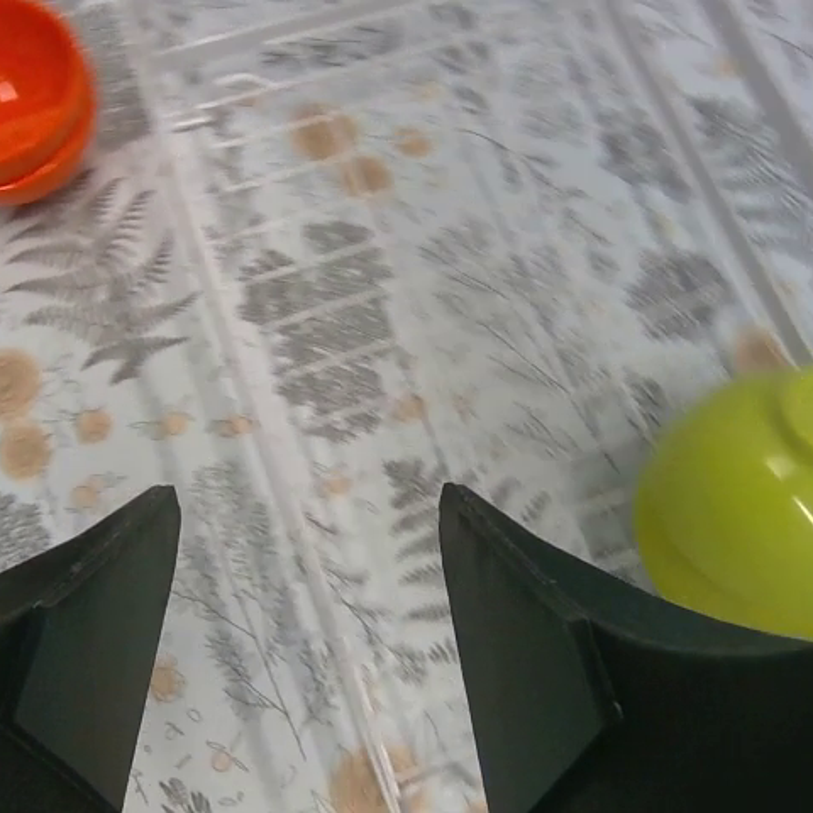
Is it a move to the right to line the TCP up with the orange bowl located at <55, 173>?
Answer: no
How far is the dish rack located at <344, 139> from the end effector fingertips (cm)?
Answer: 31.4 centimetres
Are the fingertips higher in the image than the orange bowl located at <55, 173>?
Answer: no
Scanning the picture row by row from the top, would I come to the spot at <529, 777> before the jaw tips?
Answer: no
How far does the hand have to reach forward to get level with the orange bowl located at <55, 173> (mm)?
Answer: 245 millimetres
